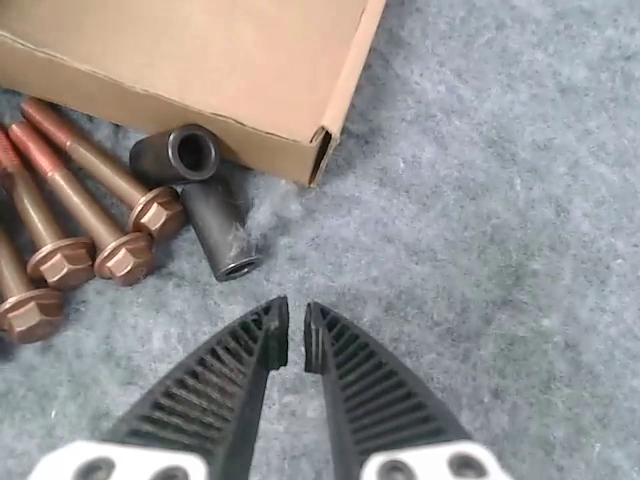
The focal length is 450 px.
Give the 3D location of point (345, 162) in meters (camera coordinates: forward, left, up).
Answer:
(0.183, -0.006, 0.032)

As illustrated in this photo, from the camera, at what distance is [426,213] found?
7.09 inches

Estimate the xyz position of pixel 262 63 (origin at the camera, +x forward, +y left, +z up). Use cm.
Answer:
(18.9, 2.8, 7.4)

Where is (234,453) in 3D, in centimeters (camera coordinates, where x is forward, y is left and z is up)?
(8.2, 1.7, -3.9)

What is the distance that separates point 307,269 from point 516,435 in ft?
0.30

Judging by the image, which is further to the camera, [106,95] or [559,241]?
[559,241]

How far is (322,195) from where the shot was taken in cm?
17.8

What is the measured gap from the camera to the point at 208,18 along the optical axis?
192 millimetres

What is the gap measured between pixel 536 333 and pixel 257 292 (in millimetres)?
105

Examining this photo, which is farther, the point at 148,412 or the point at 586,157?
the point at 586,157

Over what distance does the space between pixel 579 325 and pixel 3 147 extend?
0.714ft

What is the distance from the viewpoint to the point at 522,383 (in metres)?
0.16

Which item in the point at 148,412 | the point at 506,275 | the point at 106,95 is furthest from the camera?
the point at 506,275

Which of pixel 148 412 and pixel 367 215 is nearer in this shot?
pixel 148 412

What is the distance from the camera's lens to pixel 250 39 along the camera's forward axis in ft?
0.63

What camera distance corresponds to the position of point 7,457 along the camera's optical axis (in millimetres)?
137

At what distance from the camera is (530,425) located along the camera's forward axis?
158mm

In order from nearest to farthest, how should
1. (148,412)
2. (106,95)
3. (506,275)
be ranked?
(148,412), (106,95), (506,275)

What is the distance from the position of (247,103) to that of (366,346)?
117 millimetres

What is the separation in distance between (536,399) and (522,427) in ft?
0.04

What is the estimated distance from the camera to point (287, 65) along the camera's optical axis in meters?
0.19

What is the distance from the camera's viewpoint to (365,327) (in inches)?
6.44

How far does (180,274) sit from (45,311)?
42 millimetres
